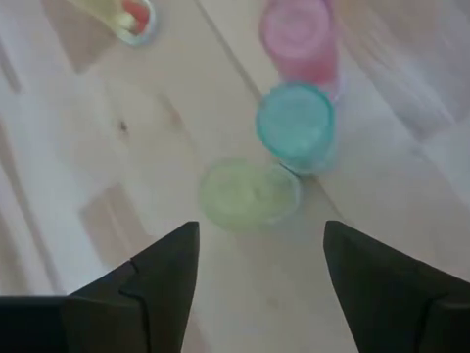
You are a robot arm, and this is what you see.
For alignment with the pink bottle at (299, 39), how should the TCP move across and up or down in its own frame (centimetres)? right: 0.9 cm, up: 6.1 cm
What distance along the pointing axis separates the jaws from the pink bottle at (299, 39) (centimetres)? 0.5 cm
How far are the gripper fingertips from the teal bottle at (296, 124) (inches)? 1.5 in
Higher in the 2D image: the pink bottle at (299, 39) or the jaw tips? the pink bottle at (299, 39)
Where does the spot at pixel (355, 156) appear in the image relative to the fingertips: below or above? above
